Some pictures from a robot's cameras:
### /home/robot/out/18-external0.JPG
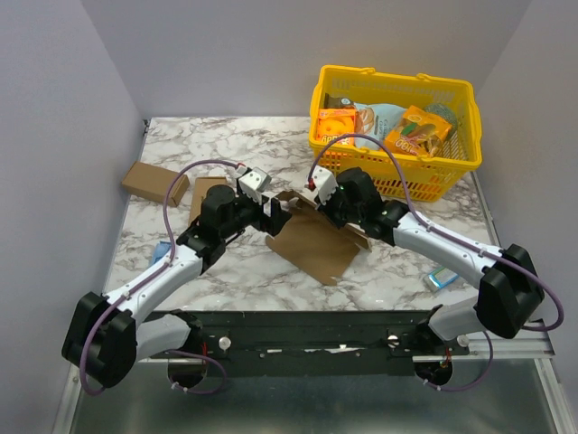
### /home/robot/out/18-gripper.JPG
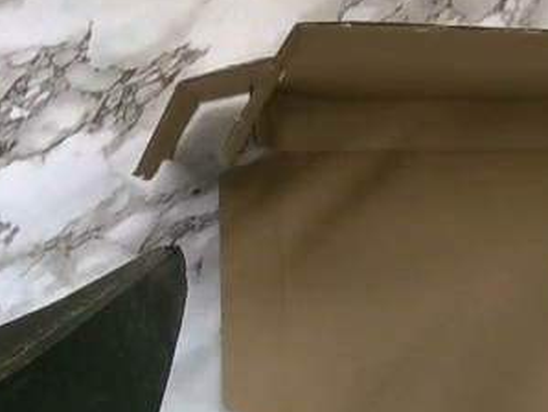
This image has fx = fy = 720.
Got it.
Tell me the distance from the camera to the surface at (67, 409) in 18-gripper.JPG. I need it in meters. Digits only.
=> 0.106
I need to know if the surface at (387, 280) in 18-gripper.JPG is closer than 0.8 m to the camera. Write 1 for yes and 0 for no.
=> 1
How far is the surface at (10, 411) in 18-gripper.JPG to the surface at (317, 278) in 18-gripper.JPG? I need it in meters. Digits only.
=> 0.242
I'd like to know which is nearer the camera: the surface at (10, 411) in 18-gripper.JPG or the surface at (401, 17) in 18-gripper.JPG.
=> surface at (10, 411) in 18-gripper.JPG
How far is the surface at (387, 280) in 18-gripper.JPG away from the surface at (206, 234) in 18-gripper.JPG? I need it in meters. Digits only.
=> 0.084
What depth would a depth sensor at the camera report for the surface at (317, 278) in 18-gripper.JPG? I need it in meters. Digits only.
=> 0.329
